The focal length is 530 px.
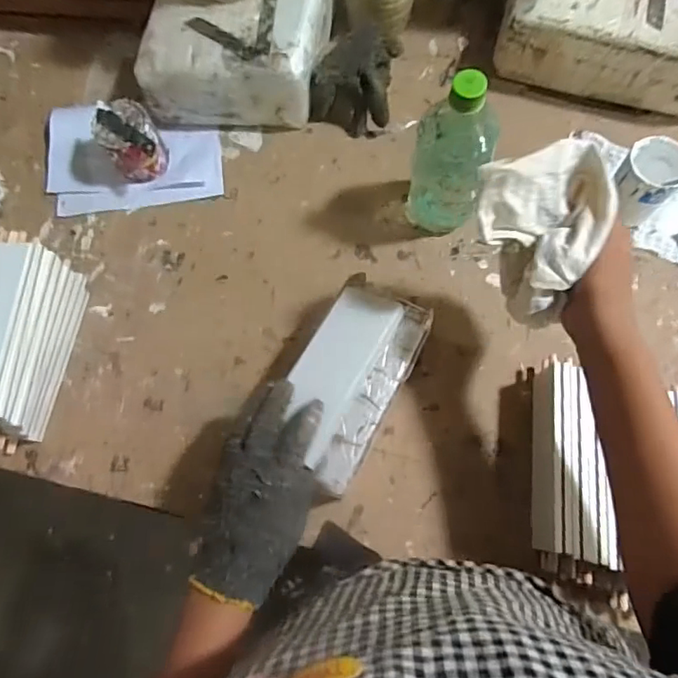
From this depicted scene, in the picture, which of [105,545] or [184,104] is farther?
[105,545]

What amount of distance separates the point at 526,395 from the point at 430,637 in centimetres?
36.4

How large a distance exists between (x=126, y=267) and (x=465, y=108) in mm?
412

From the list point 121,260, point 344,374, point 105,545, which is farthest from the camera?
point 105,545

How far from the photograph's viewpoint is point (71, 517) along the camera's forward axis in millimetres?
1294

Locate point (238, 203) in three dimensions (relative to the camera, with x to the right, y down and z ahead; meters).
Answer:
(-0.123, -0.167, 0.657)

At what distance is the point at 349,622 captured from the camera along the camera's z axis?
0.314 meters

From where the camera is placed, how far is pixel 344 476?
0.497 metres

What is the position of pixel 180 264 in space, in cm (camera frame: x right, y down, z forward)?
(-18.9, -8.9, 63.2)

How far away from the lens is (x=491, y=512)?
542 millimetres

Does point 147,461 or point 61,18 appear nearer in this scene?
point 147,461

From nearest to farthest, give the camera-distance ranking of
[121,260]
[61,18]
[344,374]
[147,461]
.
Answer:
1. [344,374]
2. [147,461]
3. [121,260]
4. [61,18]

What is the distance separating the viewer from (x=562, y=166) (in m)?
0.413

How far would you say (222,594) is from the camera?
40.9 cm

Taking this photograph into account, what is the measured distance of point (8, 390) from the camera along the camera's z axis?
49.0 centimetres

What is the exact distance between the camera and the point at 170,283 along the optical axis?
0.625 meters

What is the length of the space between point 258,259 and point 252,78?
0.676 feet

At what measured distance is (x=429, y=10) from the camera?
29.58 inches

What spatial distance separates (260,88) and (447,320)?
1.142 ft

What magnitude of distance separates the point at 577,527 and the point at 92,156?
2.223 ft

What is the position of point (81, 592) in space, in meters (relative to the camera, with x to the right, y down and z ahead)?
(-0.618, 0.608, 1.278)

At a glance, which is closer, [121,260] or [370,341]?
[370,341]

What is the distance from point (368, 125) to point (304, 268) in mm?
210
